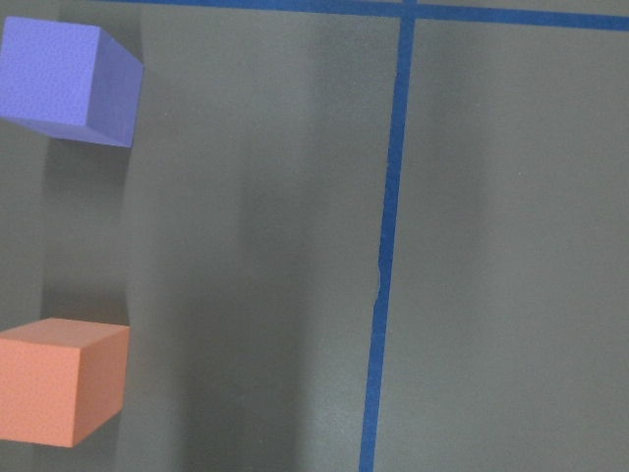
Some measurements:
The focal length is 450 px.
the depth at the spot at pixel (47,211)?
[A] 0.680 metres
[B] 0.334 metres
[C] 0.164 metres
[B] 0.334 metres

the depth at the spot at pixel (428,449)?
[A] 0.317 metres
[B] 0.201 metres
[A] 0.317 metres

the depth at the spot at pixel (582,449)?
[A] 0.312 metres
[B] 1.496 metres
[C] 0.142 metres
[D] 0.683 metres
[A] 0.312 metres

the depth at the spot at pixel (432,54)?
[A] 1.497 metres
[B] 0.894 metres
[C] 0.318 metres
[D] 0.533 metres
[C] 0.318 metres

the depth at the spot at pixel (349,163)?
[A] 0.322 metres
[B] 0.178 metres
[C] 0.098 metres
[A] 0.322 metres

